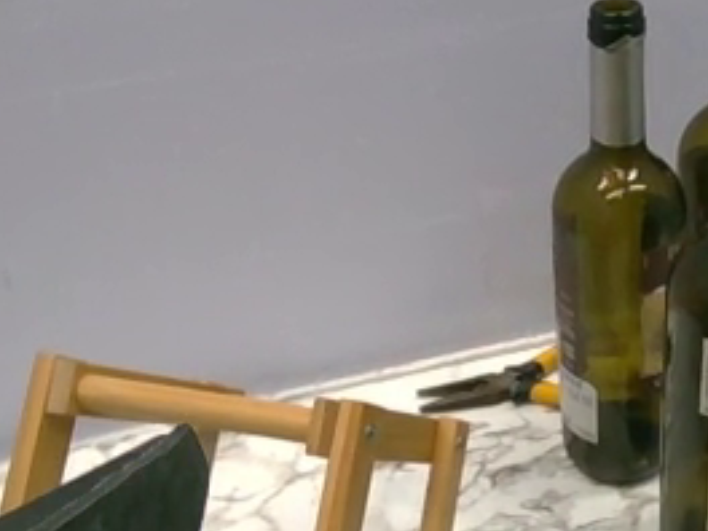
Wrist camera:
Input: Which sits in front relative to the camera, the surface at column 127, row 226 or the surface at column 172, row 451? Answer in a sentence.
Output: That's the surface at column 172, row 451.
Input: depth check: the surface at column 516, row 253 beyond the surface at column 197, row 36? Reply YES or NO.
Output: YES
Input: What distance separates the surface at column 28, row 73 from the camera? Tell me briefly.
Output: 25.6 inches from the camera.
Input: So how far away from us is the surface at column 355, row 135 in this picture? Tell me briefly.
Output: 27.3 inches or so.
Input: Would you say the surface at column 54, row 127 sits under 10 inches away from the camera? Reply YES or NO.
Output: NO
